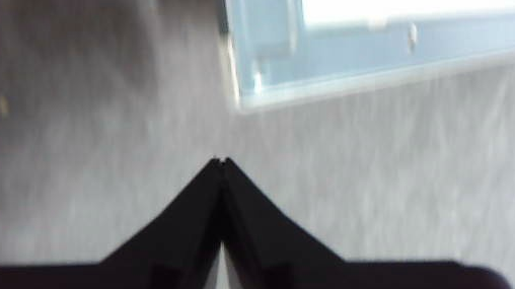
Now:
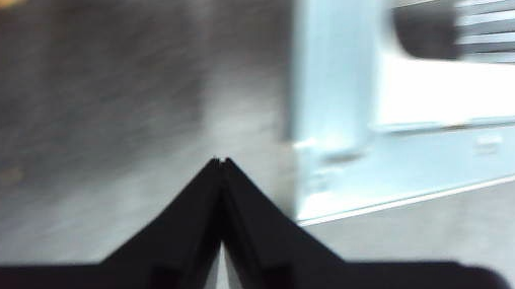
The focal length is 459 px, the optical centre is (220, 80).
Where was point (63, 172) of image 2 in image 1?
[47, 102]
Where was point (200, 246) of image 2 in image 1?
on the gripper
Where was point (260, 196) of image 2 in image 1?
on the gripper
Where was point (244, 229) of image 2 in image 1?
on the gripper
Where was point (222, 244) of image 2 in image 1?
on the gripper
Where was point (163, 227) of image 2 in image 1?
on the gripper
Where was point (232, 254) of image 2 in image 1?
on the gripper
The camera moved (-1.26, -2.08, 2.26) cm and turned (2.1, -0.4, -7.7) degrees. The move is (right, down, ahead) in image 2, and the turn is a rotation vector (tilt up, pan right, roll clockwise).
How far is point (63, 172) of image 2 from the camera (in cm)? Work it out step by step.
In image 1: (47, 102)
Lens distortion: small
Without the rotation = (47, 102) rotated by (-2.1, 0.4, 7.7) degrees = (48, 96)
Shift in y = 96 - 172 = -76 px
Pixels from centre = 96 - 80 = 16 px
Depth = (focal length · move down - pixels from centre · move ahead) / shift = (459 · (-2.08) - 16 · 2.26) / (-76) = (-954.72 - 36.16) / (-76) = -990.88 / (-76) = 13.0 cm
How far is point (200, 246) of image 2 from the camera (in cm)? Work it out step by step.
In image 1: it moves with the camera, so can't triangulate
Depth by eye ≈ 8.8 cm
